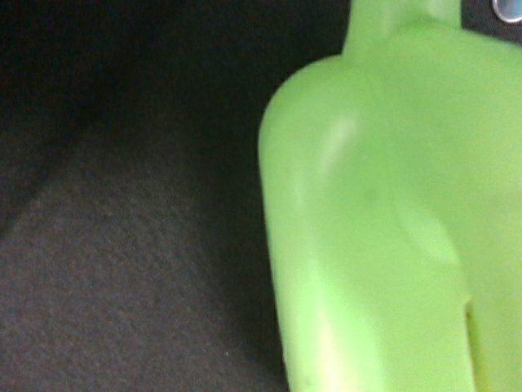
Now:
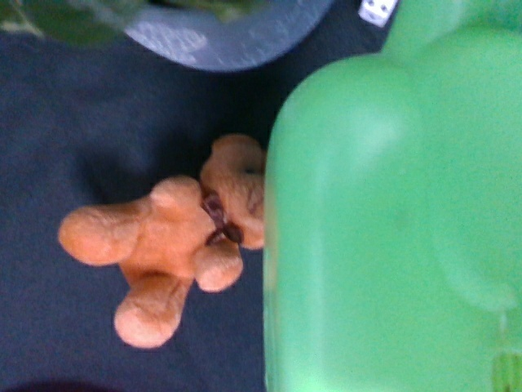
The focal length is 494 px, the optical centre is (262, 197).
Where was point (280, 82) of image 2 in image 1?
out of view
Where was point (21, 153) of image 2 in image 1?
out of view
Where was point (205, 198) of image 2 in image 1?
out of view
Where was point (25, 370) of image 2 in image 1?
out of view
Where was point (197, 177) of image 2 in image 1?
out of view
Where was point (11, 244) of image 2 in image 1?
out of view
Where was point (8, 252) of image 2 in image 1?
out of view
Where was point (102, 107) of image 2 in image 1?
out of view
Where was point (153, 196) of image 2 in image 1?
out of view
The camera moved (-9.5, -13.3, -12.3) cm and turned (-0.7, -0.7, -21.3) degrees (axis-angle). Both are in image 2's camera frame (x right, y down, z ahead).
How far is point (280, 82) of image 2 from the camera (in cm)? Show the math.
Match in image 1: out of view, so can't triangulate
Depth ≈ 29.2 cm
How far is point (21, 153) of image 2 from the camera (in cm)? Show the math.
Match in image 1: out of view, so can't triangulate
Depth ≈ 29.8 cm
